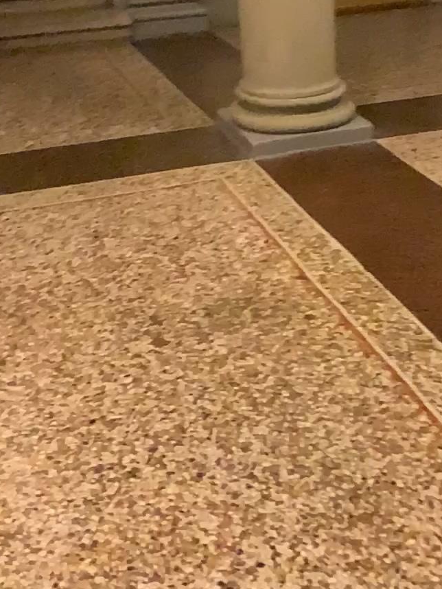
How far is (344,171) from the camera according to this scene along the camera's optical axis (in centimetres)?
407

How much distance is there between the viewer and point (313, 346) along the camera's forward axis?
9.44 feet

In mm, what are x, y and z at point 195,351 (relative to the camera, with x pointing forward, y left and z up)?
(2888, 65, -148)

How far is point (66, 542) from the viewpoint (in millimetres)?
2223

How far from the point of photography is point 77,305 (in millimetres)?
3171

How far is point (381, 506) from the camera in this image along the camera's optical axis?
7.39 feet

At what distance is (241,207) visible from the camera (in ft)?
12.4

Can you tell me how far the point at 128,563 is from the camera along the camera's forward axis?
7.07ft

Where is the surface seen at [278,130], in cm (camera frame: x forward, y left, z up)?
(433, -23, 66)

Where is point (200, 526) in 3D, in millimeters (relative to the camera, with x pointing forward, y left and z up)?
(2237, 38, -464)

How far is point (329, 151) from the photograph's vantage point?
14.0ft

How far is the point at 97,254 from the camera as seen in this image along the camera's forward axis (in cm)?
351
